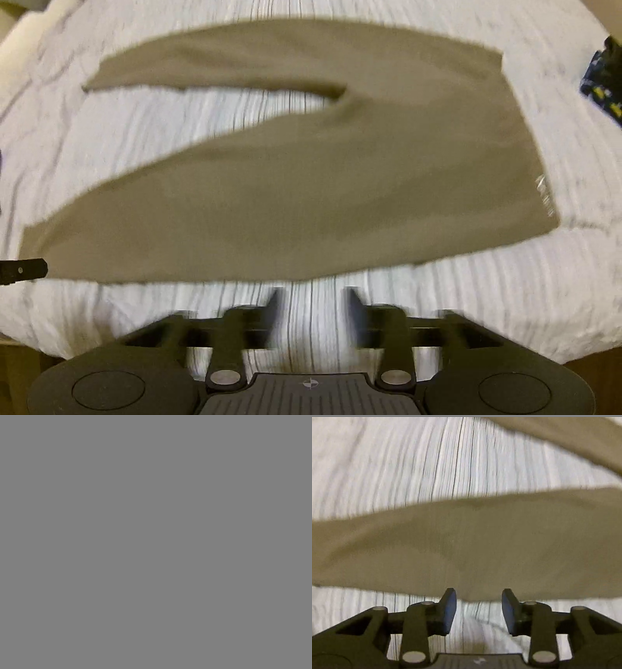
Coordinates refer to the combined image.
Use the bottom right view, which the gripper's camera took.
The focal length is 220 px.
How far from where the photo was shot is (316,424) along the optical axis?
0.363 m

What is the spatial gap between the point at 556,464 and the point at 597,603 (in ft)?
0.759

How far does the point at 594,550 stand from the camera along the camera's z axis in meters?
0.280

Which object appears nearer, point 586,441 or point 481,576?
point 481,576

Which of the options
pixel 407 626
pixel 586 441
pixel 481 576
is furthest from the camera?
pixel 586 441

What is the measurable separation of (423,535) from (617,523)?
0.964 feet

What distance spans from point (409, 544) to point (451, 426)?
8.99 inches

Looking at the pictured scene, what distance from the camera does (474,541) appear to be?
0.287 metres

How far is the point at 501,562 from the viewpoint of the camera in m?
0.279

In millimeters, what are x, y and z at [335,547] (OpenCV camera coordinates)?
(-192, 6, 285)

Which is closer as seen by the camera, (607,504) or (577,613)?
(577,613)

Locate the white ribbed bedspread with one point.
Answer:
(394, 462)

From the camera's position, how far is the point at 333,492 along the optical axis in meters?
0.319

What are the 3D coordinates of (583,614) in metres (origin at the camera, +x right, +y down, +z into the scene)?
(0.050, 0.031, 0.083)

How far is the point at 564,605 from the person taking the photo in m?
0.261

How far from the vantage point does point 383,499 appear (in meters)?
0.313

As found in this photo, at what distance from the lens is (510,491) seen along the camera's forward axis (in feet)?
1.025

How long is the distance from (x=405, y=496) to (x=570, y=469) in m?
0.272
